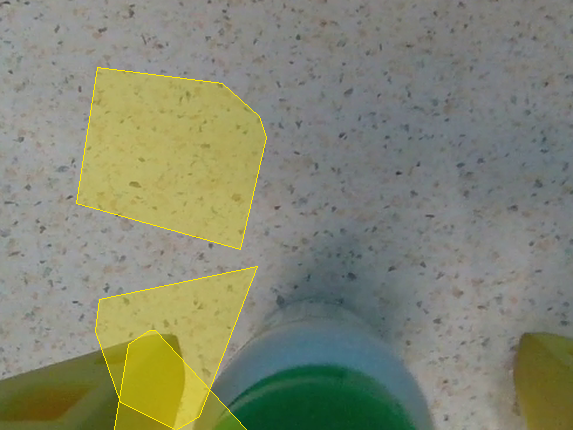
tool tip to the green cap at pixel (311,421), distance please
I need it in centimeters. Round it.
2
